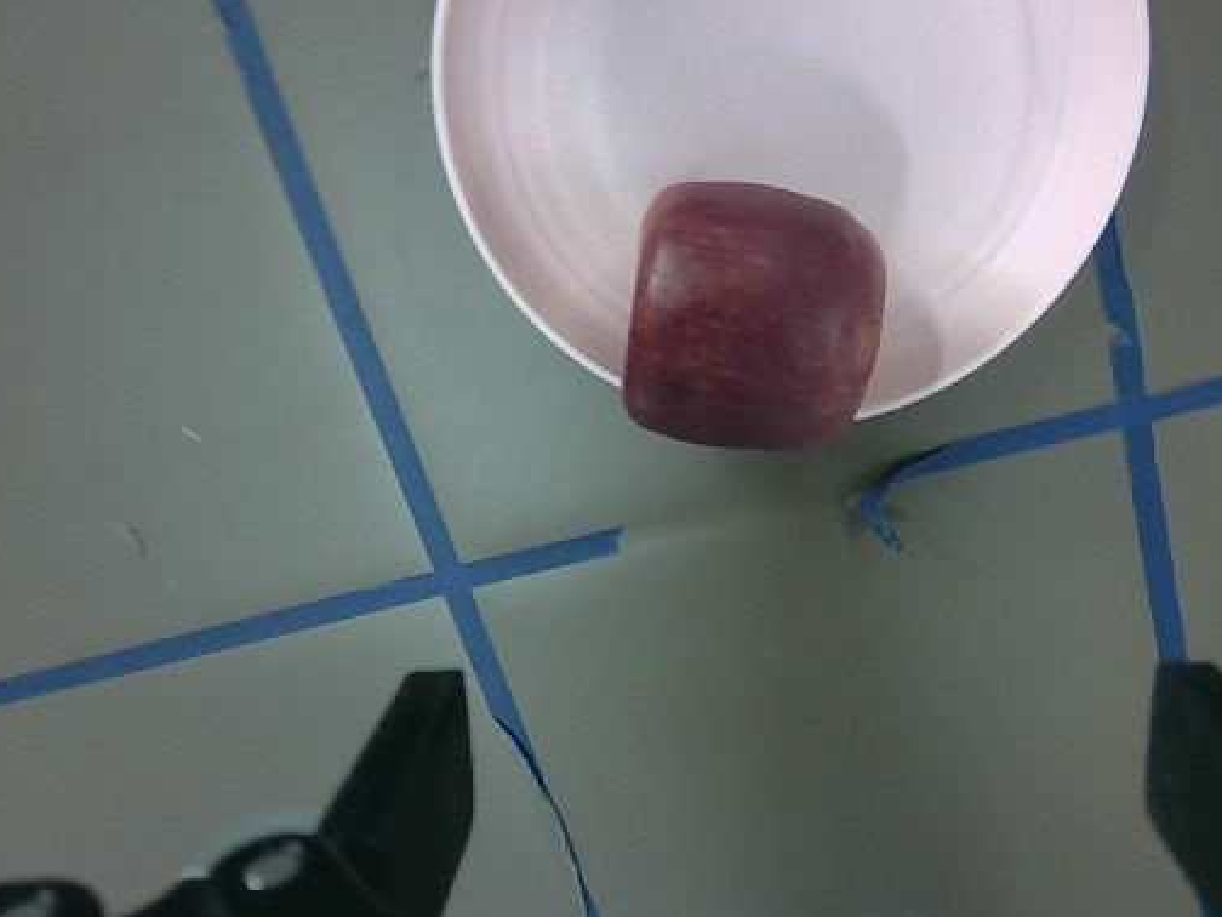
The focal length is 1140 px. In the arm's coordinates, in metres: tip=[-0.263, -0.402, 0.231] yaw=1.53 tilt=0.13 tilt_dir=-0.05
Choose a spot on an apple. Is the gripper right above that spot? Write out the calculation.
Apple: at (757, 314)
Going straight down, the gripper lands at: (781, 385)
Gap right in the image ≈ -0.007 m
Gap up in the image ≈ 0.019 m
Image right, in the arm's axes = (cos(yaw), sin(yaw)) = (cos(1.53), sin(1.53)) = (0.041, 0.999)
Image up, in the arm's axes = (-sin(yaw), cos(yaw)) = (-0.999, 0.041)
Move = gap right · image right + gap up · image up = -0.007 · (0.041, 0.999) + 0.019 · (-0.999, 0.041) = (-0.019, -0.006) m
Target = tip + move = (-0.263, -0.402) + (-0.019, -0.006) = (-0.282, -0.408) m
Distance to move = √((-0.019)² + (-0.006)²) = 0.01992 m
Lined up (within 0.02 m)? 0.01992 < 0.02, so yes
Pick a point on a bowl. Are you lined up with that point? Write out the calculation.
Bowl: at (895, 35)
Going straight down, the gripper lands at: (781, 385)
Gap right in the image ≈ 0.035 m
Gap up in the image ≈ 0.085 m
Image right, in the arm's axes = (cos(yaw), sin(yaw)) = (cos(1.53), sin(1.53)) = (0.041, 0.999)
Image up, in the arm's axes = (-sin(yaw), cos(yaw)) = (-0.999, 0.041)
Move = gap right · image right + gap up · image up = 0.035 · (0.041, 0.999) + 0.085 · (-0.999, 0.041) = (-0.083, 0.038) m
Target = tip + move = (-0.263, -0.402) + (-0.083, 0.038) = (-0.346, -0.364) m
Distance to move = √((-0.083)² + 0.038²) = 0.091 m
Lined up (within 0.02 m)? 0.091 ≥ 0.02, so no
